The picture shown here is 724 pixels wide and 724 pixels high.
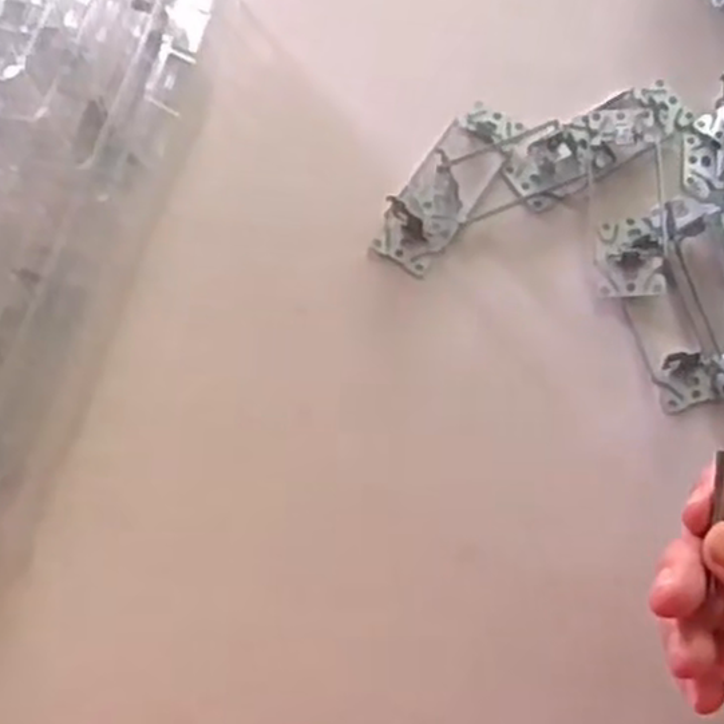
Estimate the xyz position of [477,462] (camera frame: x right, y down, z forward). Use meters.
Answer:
(0.053, 0.046, 0.443)

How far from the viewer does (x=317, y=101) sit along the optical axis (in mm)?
542

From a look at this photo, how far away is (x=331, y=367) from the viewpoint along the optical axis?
1.557 ft

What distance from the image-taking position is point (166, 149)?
529 millimetres

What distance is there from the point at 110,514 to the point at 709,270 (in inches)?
12.19

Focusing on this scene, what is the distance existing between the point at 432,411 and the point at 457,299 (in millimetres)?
63

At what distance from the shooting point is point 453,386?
0.462m

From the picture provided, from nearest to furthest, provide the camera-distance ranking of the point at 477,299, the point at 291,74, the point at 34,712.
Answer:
the point at 34,712 < the point at 477,299 < the point at 291,74

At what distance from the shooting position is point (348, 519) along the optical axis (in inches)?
17.57

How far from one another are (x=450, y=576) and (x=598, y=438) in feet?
0.306

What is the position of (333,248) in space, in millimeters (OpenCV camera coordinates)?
(-13, -58, 503)

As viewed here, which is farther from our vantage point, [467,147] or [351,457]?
[467,147]

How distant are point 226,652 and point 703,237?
11.90 inches

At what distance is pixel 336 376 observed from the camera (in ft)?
1.547

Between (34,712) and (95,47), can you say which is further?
(95,47)

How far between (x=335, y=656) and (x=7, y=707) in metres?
0.143

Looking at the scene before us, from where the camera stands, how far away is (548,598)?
42.3 centimetres

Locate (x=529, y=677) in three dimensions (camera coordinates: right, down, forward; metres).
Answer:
(0.073, 0.136, 0.416)

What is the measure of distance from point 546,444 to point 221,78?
0.899ft

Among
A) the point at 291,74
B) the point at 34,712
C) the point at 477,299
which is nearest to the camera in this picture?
the point at 34,712

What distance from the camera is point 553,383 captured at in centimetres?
45.6

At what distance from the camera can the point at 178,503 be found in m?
0.461

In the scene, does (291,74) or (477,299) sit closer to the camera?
(477,299)
